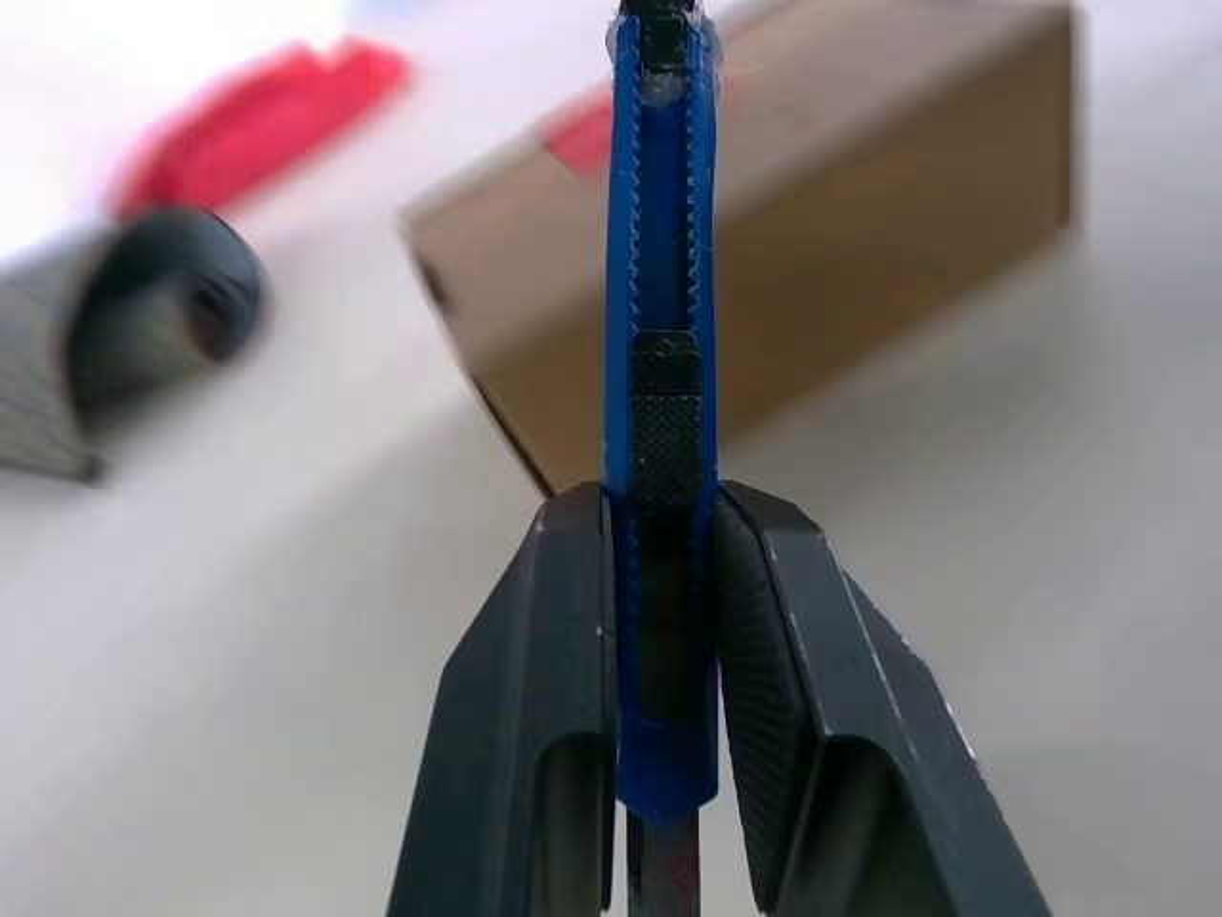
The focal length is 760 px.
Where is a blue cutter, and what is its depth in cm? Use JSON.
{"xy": [657, 289], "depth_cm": 9.5}
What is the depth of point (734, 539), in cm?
8.0
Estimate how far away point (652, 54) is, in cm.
10.1
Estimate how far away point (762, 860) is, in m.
0.067
